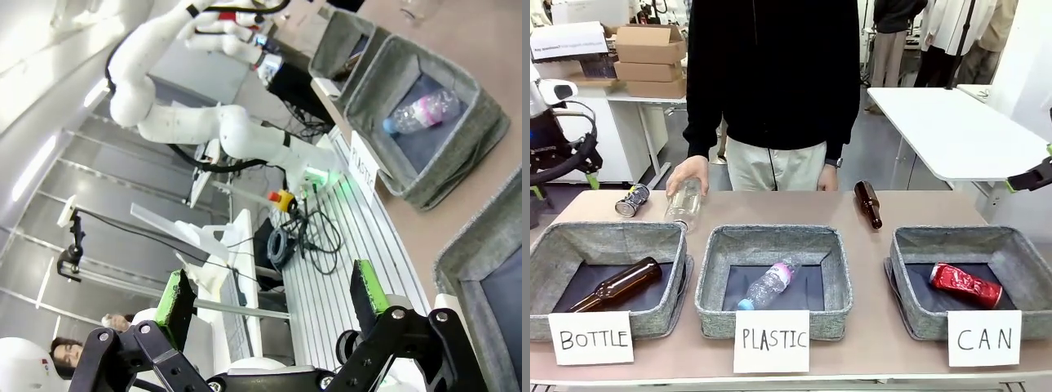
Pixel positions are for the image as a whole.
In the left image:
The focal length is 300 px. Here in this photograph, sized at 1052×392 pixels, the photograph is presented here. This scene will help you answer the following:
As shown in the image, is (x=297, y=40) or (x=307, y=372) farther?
(x=297, y=40)

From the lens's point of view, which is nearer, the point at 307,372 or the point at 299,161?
the point at 307,372

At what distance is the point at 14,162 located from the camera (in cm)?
222.8

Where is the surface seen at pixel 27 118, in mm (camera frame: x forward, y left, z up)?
(2213, 2311, 824)

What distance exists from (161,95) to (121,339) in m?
5.78

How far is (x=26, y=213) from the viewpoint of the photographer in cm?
264.3

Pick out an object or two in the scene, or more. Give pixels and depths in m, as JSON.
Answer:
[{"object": "CAN basket", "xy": [481, 266], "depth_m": 0.320}]

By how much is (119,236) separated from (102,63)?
2616 millimetres

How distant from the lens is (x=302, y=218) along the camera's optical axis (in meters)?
1.02

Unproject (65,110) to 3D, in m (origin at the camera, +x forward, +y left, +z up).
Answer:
(3.105, 2.492, 1.166)

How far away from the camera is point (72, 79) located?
2927 mm

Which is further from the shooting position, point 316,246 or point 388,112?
point 316,246

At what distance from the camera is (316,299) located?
0.85m

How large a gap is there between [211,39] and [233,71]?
3998 mm

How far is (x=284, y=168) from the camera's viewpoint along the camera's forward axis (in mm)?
987

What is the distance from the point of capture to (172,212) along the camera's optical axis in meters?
3.82

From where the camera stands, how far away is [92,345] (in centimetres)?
8.6

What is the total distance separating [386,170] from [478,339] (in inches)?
12.39
